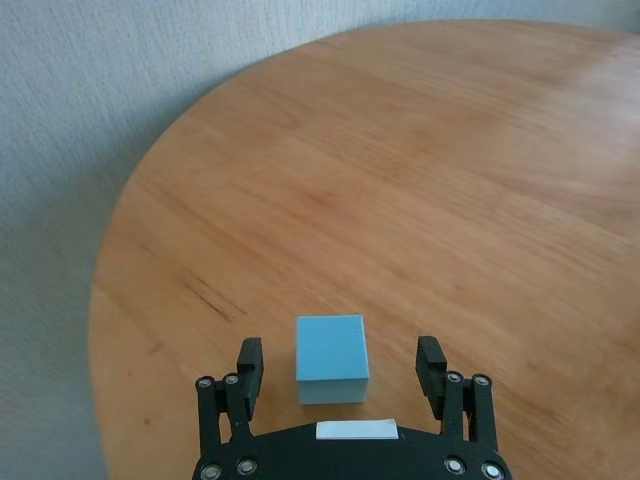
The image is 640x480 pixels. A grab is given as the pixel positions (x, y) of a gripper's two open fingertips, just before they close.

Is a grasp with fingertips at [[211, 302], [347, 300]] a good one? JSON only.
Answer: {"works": false, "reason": "misses"}

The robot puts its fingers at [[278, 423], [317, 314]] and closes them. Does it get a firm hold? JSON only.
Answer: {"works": true}

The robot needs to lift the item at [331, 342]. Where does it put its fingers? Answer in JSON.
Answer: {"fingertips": [[278, 370], [386, 367]]}

